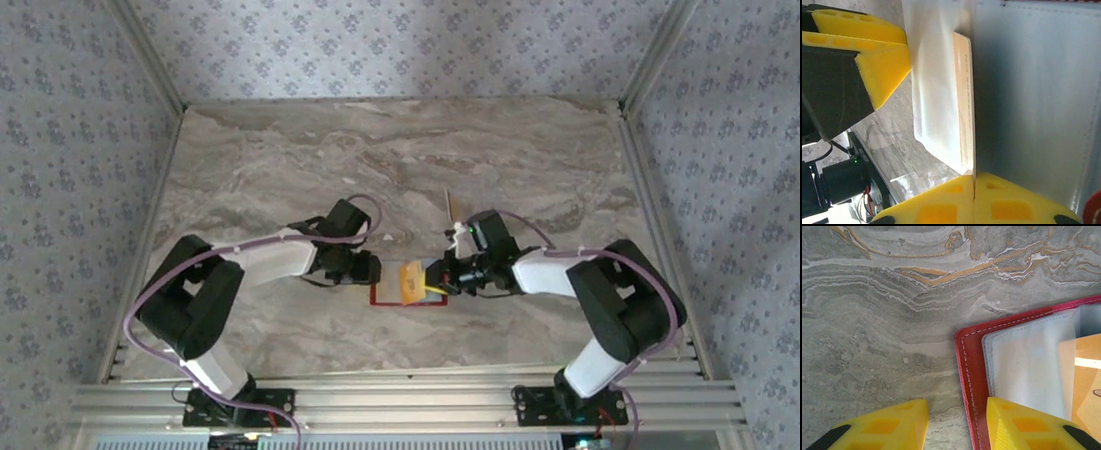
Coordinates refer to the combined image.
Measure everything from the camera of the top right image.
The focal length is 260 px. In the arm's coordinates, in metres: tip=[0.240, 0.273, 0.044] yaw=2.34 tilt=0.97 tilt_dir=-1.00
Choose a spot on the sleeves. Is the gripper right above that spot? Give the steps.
Sleeves: at (1050, 83)
Spot straight below the gripper: (1014, 168)
Error right in the picture ≈ 0.015 m
Error up in the picture ≈ 0.038 m
Picture right, in the arm's axes = (cos(yaw), sin(yaw)) = (cos(2.34), sin(2.34)) = (-0.696, 0.718)
Picture up, in the arm's axes = (-sin(yaw), cos(yaw)) = (-0.718, -0.696)
Move = error right × picture right + error up × picture up = 0.015 × (-0.696, 0.718) + 0.038 × (-0.718, -0.696) = (-0.038, -0.016) m
Goal = tip + move = (0.240, 0.273) + (-0.038, -0.016) = (0.202, 0.257) m
Distance to move = √((-0.038)² + (-0.016)²) = 0.041 m
Lined up (within 0.02 m)? 0.041 ≥ 0.02, so no
